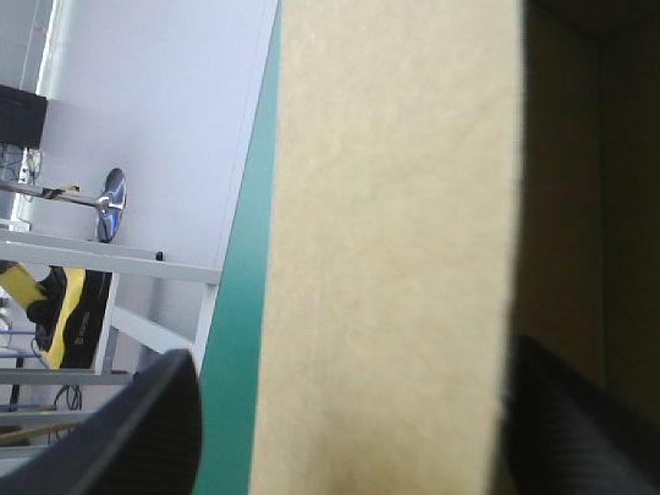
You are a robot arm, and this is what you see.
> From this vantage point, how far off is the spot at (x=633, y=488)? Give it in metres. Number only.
0.069
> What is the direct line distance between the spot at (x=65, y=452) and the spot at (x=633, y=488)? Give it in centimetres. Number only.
7.1
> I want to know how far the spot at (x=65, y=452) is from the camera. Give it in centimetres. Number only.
8.4
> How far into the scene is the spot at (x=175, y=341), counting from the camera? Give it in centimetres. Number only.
173.2
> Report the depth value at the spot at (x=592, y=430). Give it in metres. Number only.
0.082
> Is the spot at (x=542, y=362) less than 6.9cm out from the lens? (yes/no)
No
